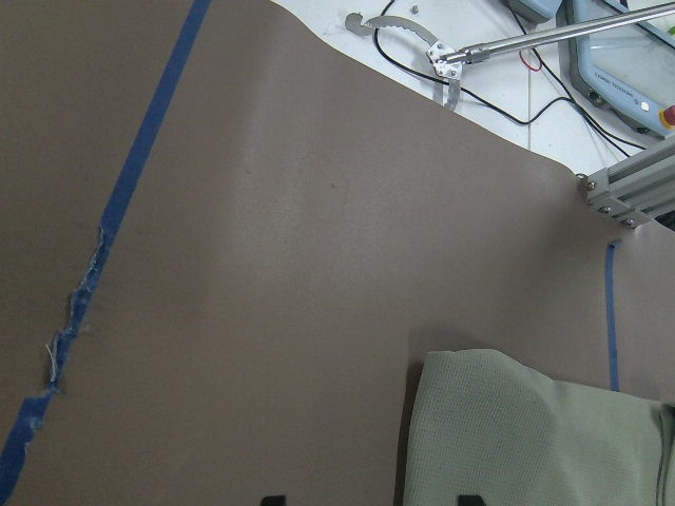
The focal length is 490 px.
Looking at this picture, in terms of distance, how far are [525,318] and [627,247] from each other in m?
0.168

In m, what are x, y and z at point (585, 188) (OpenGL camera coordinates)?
(0.231, 0.063, -0.457)

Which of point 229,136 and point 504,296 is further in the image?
point 504,296

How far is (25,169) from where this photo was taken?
0.829 ft

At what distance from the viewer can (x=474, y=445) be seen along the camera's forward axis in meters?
0.324

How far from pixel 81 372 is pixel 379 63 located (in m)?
0.443

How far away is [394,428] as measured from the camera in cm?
30.2

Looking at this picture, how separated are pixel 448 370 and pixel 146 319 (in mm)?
188

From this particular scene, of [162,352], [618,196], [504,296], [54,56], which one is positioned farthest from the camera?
[618,196]

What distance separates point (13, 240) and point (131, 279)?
57mm

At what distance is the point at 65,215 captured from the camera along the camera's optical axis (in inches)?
10.02

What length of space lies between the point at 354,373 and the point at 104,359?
140 mm

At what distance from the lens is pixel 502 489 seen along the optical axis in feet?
1.061

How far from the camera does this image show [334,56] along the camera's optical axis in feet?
1.227

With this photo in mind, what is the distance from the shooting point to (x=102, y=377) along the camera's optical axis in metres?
0.240

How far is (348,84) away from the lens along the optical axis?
37.2 centimetres

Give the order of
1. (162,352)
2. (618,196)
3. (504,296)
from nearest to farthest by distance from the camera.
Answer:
(162,352) < (504,296) < (618,196)

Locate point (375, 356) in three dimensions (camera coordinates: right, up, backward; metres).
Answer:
(0.024, -0.064, -0.312)

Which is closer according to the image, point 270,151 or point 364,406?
point 364,406

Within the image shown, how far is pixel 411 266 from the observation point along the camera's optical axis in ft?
1.137

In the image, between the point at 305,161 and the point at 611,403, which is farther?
the point at 611,403

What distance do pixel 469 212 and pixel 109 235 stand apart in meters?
0.261

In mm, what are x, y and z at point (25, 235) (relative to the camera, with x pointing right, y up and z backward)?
(-155, 10, -243)
